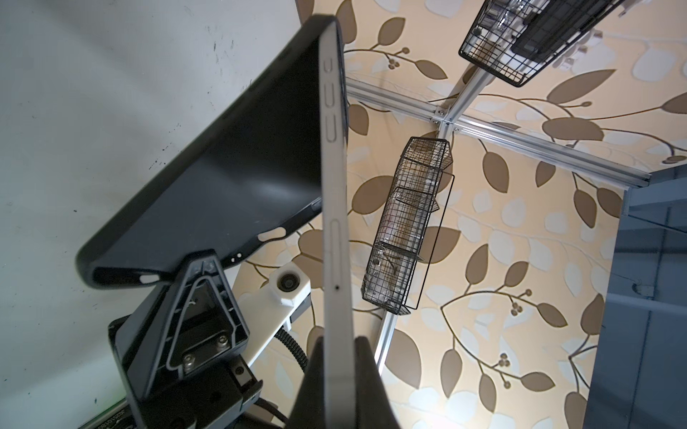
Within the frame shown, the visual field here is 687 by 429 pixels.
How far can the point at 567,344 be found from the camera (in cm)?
61.8

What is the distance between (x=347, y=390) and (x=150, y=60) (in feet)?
1.092

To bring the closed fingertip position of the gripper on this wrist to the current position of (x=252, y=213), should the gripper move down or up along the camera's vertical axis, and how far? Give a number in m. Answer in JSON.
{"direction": "up", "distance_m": 0.051}

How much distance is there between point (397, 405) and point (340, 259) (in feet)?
2.332

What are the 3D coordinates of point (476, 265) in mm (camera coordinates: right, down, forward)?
(360, 128, 647)

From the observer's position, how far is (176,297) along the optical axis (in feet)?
0.421

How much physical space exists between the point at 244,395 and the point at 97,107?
0.855ft

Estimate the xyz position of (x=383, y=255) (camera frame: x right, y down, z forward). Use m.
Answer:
(0.091, 0.086, 0.539)

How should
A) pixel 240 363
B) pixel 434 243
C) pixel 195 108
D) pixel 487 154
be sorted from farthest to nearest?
pixel 487 154
pixel 434 243
pixel 195 108
pixel 240 363

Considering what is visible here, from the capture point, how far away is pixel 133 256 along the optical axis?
105 mm

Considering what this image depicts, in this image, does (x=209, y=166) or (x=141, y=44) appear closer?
(x=209, y=166)

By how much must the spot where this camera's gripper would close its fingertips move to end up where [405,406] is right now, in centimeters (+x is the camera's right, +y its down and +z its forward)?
(15.9, 40.5, 51.4)

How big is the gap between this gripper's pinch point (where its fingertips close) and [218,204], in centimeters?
8.4

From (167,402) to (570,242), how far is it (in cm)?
88.4

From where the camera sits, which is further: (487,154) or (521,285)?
(487,154)

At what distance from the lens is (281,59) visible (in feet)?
0.278

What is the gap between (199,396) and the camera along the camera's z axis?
146 millimetres

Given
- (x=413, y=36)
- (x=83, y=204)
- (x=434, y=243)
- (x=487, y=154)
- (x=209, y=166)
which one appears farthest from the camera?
(x=487, y=154)

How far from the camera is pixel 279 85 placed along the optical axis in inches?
3.44

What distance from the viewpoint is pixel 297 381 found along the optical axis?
0.630 metres

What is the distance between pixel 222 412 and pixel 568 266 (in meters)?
0.842

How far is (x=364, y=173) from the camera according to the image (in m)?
0.695

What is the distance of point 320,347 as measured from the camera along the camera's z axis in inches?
3.28

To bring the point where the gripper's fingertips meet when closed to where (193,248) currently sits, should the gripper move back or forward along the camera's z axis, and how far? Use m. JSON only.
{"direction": "forward", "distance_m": 0.035}

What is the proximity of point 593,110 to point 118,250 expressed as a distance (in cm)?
78.8

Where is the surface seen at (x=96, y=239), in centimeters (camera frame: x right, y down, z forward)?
(-9.8, 0.9, 9.5)

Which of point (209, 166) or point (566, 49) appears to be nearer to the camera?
point (209, 166)
